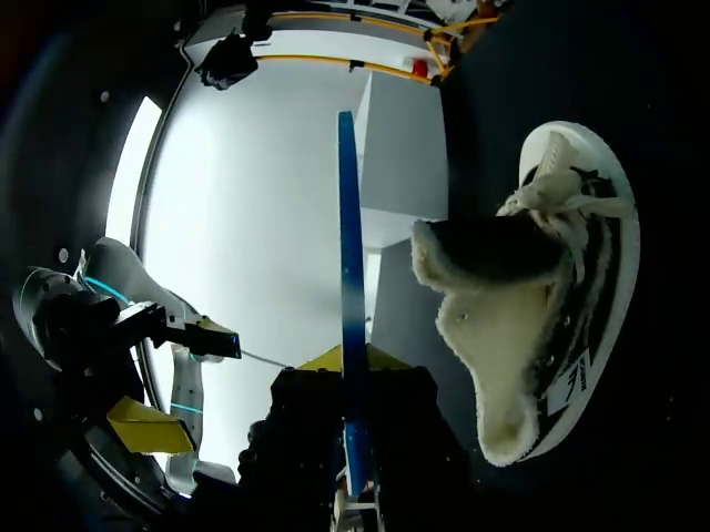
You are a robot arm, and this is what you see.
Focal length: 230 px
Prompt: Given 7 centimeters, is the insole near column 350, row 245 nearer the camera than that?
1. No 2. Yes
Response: 1

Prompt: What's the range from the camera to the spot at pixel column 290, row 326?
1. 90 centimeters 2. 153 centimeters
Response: 2

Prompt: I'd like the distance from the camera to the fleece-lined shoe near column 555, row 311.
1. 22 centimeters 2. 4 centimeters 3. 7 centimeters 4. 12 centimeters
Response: 3

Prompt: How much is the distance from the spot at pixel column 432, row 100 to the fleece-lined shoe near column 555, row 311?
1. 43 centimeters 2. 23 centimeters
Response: 1

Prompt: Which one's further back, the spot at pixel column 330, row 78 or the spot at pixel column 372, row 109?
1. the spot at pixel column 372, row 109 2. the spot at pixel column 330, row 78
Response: 2

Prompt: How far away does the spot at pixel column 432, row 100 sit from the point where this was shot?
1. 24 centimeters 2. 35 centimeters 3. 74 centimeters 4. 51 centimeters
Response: 2

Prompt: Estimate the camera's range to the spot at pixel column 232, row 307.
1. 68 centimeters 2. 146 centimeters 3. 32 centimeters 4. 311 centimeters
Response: 2

